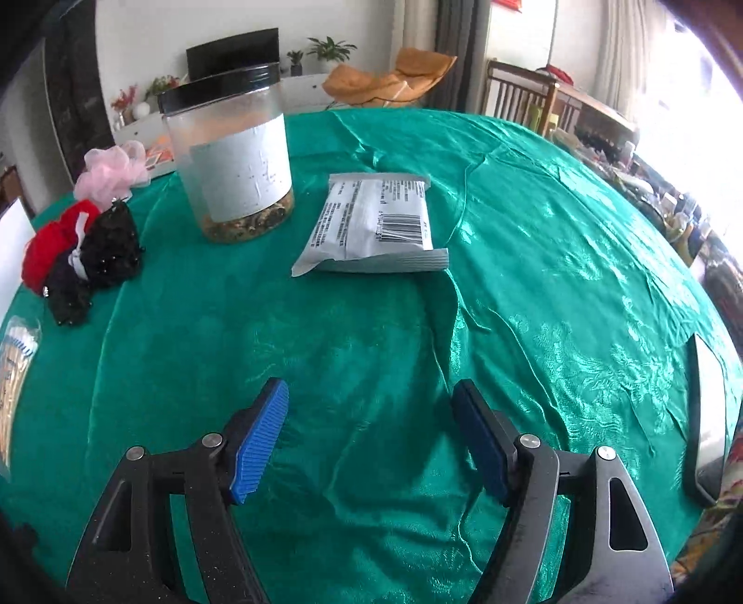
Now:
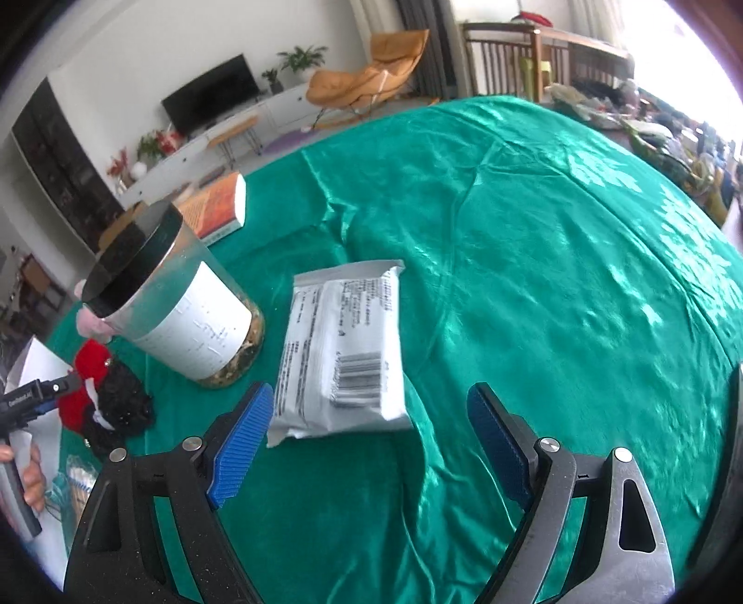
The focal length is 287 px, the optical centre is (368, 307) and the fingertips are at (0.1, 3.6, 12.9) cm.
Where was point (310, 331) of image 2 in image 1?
[352, 199]
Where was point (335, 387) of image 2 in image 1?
[379, 227]
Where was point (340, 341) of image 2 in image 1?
[382, 206]
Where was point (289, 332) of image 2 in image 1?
[330, 198]
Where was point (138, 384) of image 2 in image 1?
[134, 233]
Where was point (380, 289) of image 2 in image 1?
[415, 187]
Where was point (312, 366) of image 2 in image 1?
[356, 216]
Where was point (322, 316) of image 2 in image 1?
[363, 192]
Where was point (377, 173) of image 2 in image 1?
[402, 138]
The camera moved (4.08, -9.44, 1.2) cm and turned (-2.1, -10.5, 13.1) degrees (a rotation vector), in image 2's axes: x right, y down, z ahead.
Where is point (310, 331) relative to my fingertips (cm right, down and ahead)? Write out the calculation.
Match in image 1: (352, 199)
Lens distortion: small
Corrected for the turn = (352, 199) rotated by (2.1, 10.5, -13.1) degrees = (379, 188)
Parallax in y = 188 − 331 = -143 px
Pixels from centre = 188 − 307 = -119 px
Depth = (focal length × move down − pixels from centre × move ahead) / parallax = (287 × (-9.44) − (-119) × 1.2) / (-143) = (-2709.28 − (-142.8)) / (-143) = -2566.48 / (-143) = 17.9 cm
Right of the camera = (x − centre x) × depth / focal length = (310 − 368) × 17.9 / 287 = -3.6 cm
Down from the camera = (y − centre y) × depth / focal length = (331 − 307) × 17.9 / 287 = 1.5 cm
Offset = (right, down, depth) − fingertips = (-3.6, 1.5, 17.9) − (0.1, 3.6, 12.9) = (-3.7, -2.1, 5.0) cm
Between the fingers? no
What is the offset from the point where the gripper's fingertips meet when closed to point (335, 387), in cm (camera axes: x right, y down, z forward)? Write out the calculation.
Match in image 1: (379, 227)
Lens distortion: small
Corrected for the turn = (379, 227) rotated by (2.1, 10.5, -13.1) degrees = (412, 207)
Parallax in y = 207 − 387 = -180 px
Pixels from centre = 207 − 307 = -100 px
Depth = (focal length × move down − pixels from centre × move ahead) / parallax = (287 × (-9.44) − (-100) × 1.2) / (-180) = (-2709.28 − (-120)) / (-180) = -2589.28 / (-180) = 14.4 cm
Right of the camera ≈ -1.7 cm
Down from the camera ≈ 4.2 cm
Offset = (right, down, depth) − fingertips = (-1.7, 4.2, 14.4) − (0.1, 3.6, 12.9) = (-1.8, 0.6, 1.5) cm
Between the fingers? maybe
